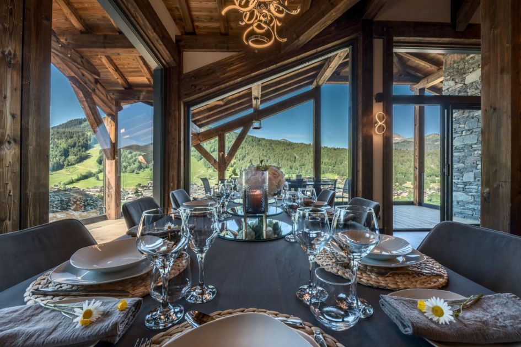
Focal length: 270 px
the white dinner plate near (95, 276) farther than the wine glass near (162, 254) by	8 cm
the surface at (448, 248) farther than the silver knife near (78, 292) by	29 cm
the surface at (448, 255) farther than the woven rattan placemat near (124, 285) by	23 cm
